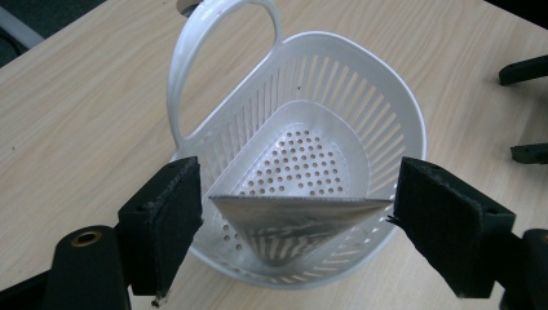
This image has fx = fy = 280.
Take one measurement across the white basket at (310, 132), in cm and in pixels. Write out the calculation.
True span ≈ 13.4 cm
Edges: (176, 144), (424, 144)
Apparent span = 424 - 176 = 248 px
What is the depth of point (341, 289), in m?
0.216
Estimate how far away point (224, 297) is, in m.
0.208
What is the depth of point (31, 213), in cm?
22.4
